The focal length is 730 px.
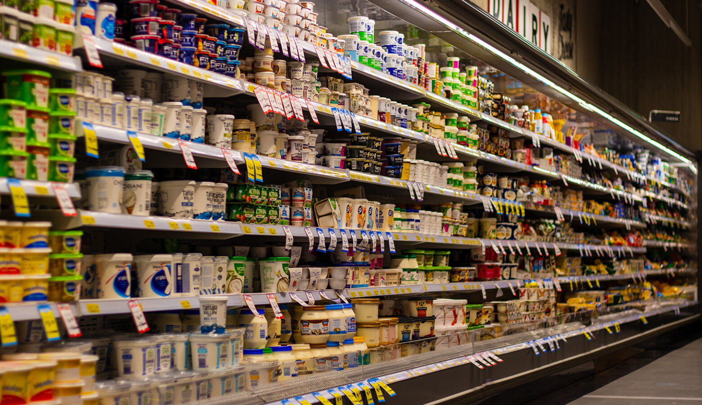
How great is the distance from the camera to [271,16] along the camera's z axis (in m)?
3.39

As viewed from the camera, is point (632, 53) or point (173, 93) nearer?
point (173, 93)

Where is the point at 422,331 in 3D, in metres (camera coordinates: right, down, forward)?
(0.43, 0.77, 4.34)

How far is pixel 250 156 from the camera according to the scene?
3.18 m

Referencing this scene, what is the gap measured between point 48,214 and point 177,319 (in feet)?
2.37

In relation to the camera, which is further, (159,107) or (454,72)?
(454,72)

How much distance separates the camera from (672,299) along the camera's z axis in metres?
10.1

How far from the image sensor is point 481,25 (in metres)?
4.79

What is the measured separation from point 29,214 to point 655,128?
859cm

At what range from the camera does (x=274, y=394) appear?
2846mm

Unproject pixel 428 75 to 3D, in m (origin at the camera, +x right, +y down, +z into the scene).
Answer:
(0.53, -0.87, 4.98)

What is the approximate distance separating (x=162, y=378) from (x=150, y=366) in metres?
0.10

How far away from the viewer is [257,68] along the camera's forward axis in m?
3.36

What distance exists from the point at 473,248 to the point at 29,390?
3966 millimetres

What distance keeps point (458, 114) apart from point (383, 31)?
1189 millimetres

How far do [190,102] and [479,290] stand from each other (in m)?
3.56

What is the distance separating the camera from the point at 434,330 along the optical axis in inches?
179

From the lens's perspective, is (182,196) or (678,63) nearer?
(182,196)

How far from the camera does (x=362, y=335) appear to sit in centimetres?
387

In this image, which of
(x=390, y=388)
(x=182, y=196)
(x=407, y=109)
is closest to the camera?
(x=182, y=196)

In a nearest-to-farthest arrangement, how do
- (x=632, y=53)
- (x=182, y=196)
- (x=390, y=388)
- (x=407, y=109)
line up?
(x=182, y=196)
(x=390, y=388)
(x=407, y=109)
(x=632, y=53)

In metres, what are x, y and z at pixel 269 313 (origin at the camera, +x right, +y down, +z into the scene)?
(-0.37, 0.50, 3.28)

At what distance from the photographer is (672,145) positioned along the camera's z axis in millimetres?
10344
